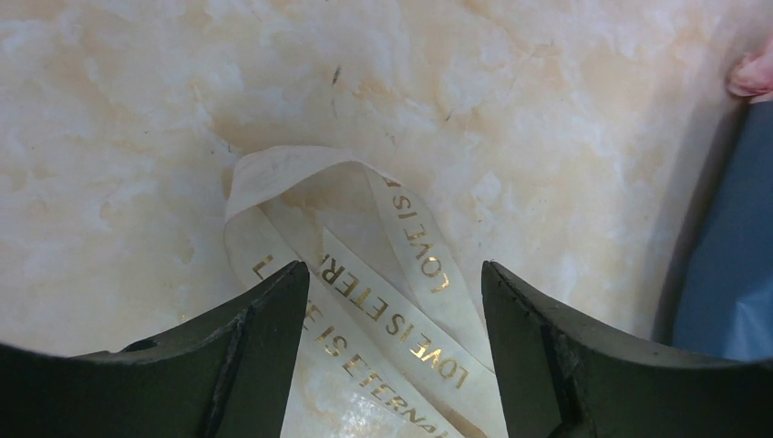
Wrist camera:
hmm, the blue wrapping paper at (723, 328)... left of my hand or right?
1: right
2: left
1
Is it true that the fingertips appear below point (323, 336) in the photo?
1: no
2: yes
1
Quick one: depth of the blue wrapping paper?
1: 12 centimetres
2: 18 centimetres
2
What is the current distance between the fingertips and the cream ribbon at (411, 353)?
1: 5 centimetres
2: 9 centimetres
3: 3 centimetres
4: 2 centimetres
1
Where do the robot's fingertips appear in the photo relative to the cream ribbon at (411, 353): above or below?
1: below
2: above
2
